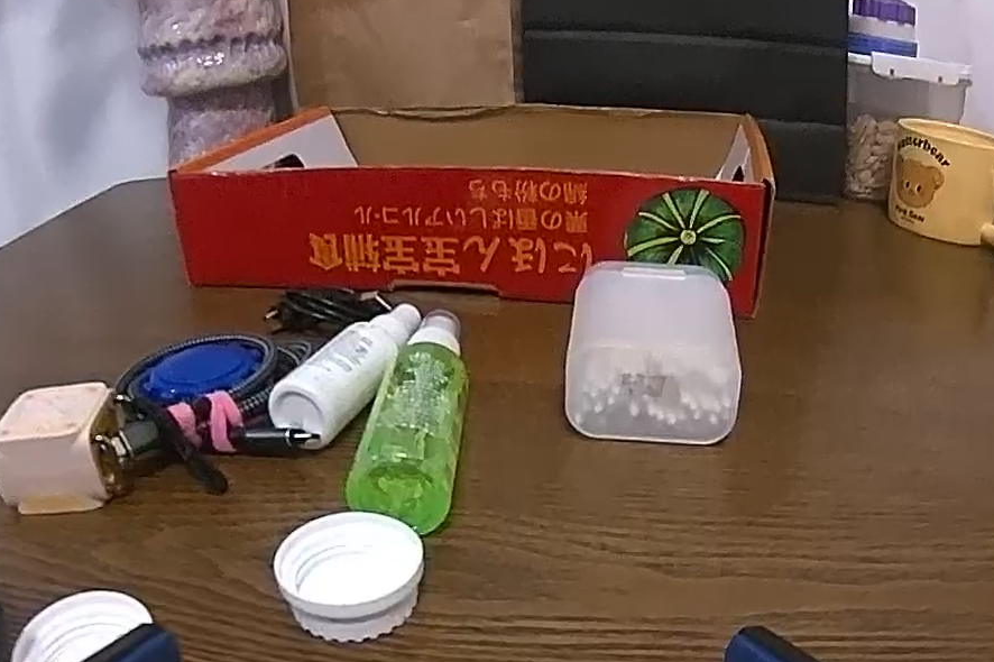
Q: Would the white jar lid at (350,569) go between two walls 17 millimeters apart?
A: no
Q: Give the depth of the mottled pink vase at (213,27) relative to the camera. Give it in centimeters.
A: about 61.6 centimeters
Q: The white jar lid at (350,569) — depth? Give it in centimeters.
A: about 22.4 centimeters
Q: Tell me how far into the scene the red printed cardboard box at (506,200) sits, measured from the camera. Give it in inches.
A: about 15.7 inches
